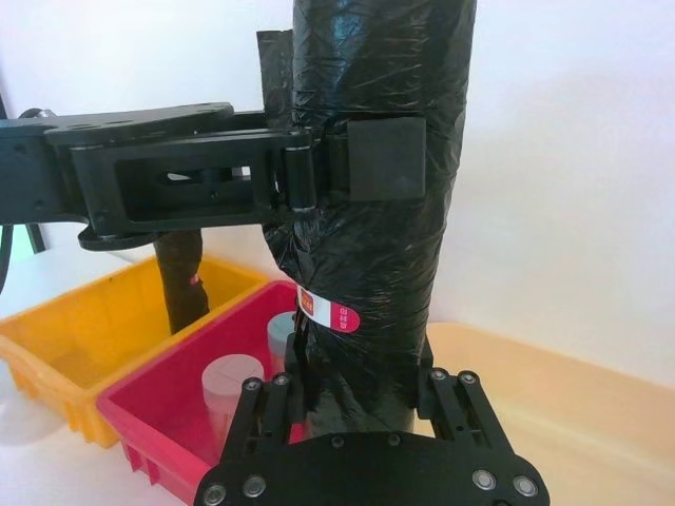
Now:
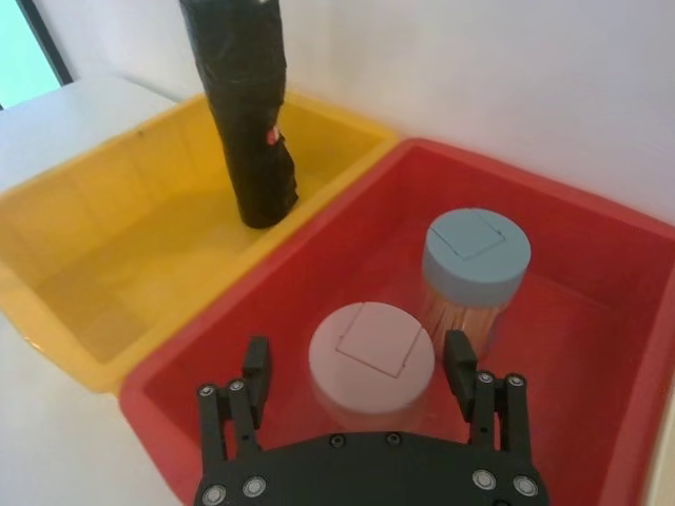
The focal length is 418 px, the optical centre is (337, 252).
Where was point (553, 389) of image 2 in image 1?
hidden
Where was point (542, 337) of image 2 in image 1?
hidden
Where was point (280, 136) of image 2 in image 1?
[199, 280]
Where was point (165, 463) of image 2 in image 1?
[119, 425]
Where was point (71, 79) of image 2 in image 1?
[44, 249]
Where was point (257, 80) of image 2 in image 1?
[186, 249]
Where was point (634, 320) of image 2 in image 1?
hidden
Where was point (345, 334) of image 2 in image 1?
[217, 364]
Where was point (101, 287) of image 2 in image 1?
[69, 377]
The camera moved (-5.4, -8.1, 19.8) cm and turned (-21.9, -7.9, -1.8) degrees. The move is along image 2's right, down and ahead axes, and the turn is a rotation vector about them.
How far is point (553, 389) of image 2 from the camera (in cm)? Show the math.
In image 1: hidden, so can't triangulate
Depth ≈ 23.4 cm
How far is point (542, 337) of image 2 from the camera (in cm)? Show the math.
In image 1: hidden, so can't triangulate
Depth ≈ 25.6 cm
